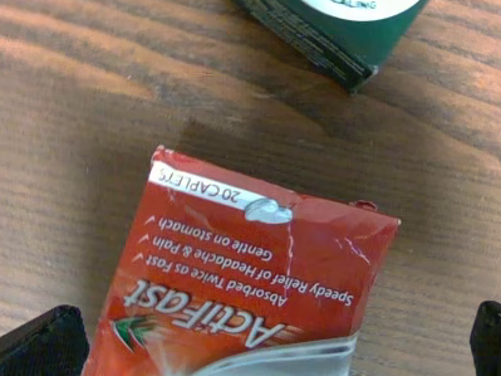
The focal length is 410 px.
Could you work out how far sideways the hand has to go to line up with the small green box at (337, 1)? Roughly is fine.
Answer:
Right 2 centimeters.
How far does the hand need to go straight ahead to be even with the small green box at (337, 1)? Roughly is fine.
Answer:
About 6 centimeters.
